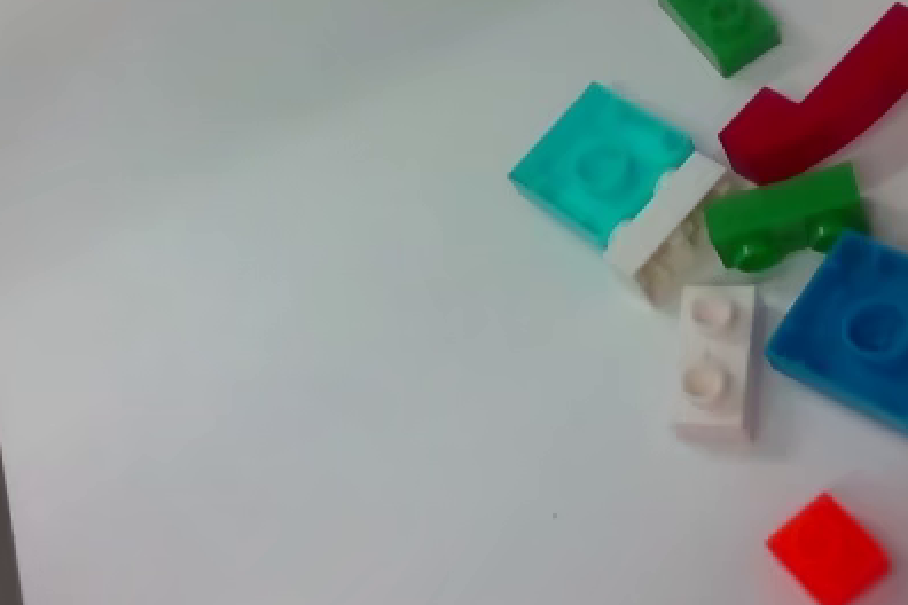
(1) Putting the white block near [716, 324] and the blue block near [883, 324] in a lunchbox without changing their sideways order in the image, on which side does the white block near [716, 324] end up: right or left?
Solution: Left
(2) Which would be the incorrect pick if the instruction was 'take the one on the right in this view', the white block near [716, 324] or the blue block near [883, 324]?
Solution: The white block
(3) Which would use up more space in a suitcase: the red square block near [824, 546] or the blue block near [883, 324]?
Solution: The blue block
